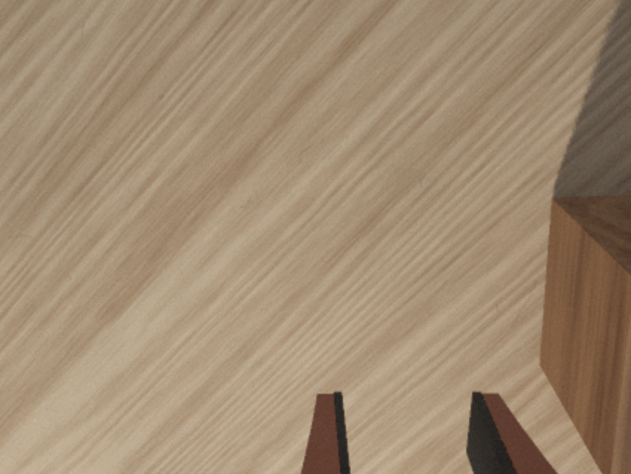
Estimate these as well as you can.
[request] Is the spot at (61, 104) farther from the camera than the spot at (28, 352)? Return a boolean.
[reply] False
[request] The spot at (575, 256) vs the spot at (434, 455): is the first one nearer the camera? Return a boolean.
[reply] True
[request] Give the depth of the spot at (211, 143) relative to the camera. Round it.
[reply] Roughly 18 centimetres
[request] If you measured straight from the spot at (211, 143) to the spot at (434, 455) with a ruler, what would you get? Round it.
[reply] Roughly 12 centimetres
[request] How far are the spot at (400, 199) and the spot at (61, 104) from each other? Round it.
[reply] Roughly 9 centimetres
